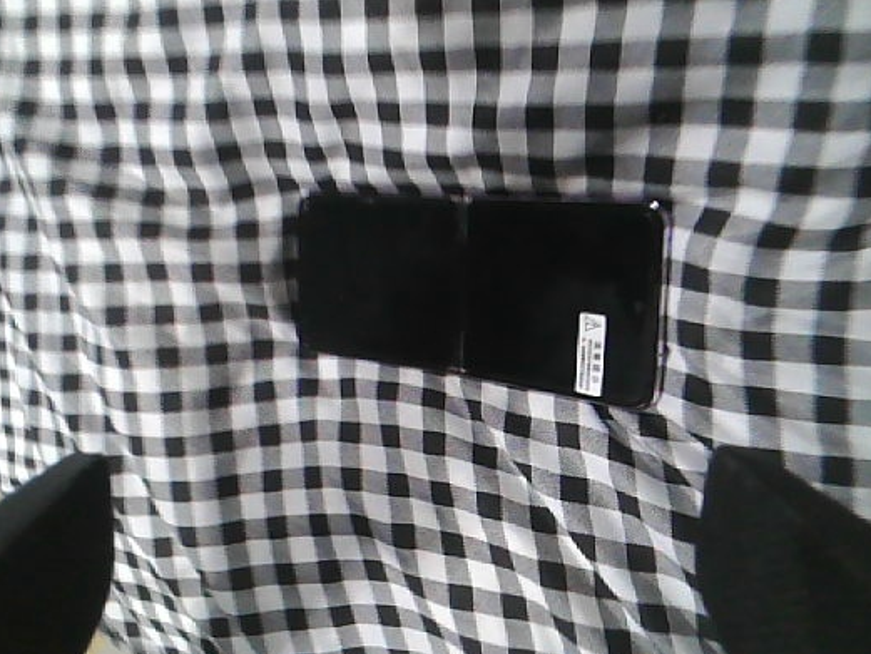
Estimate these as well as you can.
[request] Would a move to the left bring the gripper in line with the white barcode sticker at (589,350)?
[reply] No.
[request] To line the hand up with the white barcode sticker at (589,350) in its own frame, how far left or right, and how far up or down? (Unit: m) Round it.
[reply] Right 0.07 m and down 0.06 m.
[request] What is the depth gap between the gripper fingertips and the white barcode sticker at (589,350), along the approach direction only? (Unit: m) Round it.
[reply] 0.18 m.
